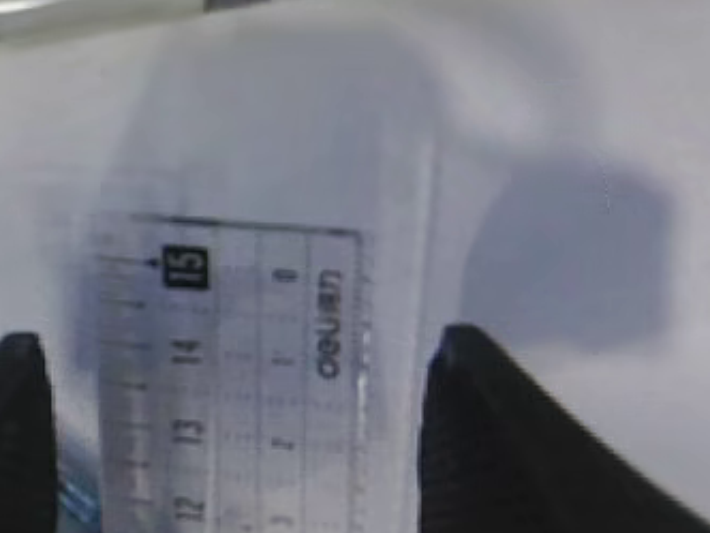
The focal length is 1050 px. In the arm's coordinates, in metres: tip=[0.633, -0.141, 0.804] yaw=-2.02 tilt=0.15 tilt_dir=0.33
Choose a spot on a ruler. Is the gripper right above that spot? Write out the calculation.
Ruler: pixel (249, 459)
Where the gripper would land: (229, 358)
Offset right in the image ≈ 0.003 m
Offset up in the image ≈ -0.010 m
Image right, in the arm's axes = (cos(yaw), sin(yaw)) = (cos(-2.02), sin(-2.02)) = (-0.434, -0.901)
Image up, in the arm's axes = (-sin(yaw), cos(yaw)) = (0.901, -0.434)
Move = offset right · image right + offset up · image up = 0.003 · (-0.434, -0.901) + (-0.010) · (0.901, -0.434) = (-0.010, 0.002) m
New position = tip + move = (0.633, -0.141) + (-0.010, 0.002) = (0.623, -0.139) m
Length of the move = √((-0.010)² + 0.002²) = 0.010 m
Lined up (within 0.02 m)? 0.010 < 0.02, so yes
